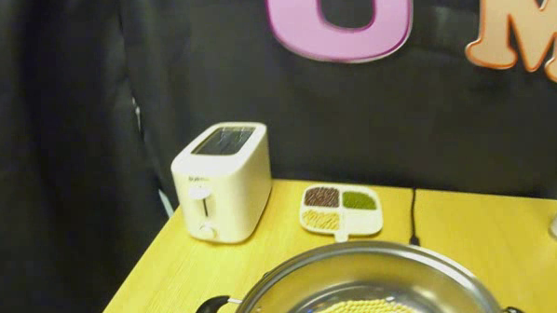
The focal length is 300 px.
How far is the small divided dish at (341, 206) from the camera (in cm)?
60.0
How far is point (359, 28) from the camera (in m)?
0.440
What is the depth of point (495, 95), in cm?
43.4
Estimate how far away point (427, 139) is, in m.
0.538
